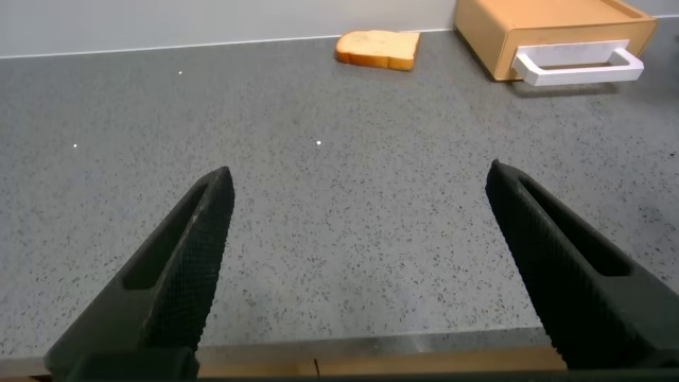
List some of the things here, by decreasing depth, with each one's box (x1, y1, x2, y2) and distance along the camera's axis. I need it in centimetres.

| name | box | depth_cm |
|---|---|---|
| bread slice | [335, 30, 420, 70] | 55.0 |
| orange box with white handle | [455, 0, 657, 86] | 45.5 |

